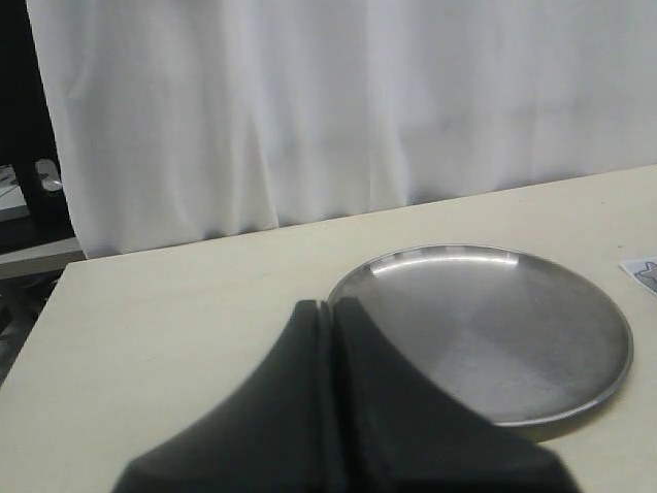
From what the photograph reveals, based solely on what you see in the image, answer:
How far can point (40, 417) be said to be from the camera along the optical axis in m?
0.412

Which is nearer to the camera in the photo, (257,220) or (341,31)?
(341,31)

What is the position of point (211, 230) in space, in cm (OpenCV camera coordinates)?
(-15.7, -2.2, 68.5)

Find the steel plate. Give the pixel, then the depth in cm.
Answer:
(494, 329), 44.3 cm

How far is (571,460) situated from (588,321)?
0.471 feet

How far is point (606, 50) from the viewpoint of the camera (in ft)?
2.189

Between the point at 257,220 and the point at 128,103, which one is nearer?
the point at 128,103

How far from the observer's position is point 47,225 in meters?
0.779

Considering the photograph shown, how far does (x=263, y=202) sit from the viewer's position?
672mm

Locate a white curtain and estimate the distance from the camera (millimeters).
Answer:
(339, 102), 637 millimeters

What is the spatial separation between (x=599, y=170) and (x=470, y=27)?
31.0 cm

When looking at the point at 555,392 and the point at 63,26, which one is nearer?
the point at 555,392

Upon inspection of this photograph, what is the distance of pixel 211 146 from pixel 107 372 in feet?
0.972

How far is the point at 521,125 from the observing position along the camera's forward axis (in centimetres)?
70.1

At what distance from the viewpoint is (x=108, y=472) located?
35.9 centimetres

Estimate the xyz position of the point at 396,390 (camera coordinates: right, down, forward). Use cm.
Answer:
(1.0, 2.2, 7.8)

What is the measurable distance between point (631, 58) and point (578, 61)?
7.8 cm

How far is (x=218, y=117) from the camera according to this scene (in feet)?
1.994

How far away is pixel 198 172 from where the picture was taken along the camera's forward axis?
0.641 m
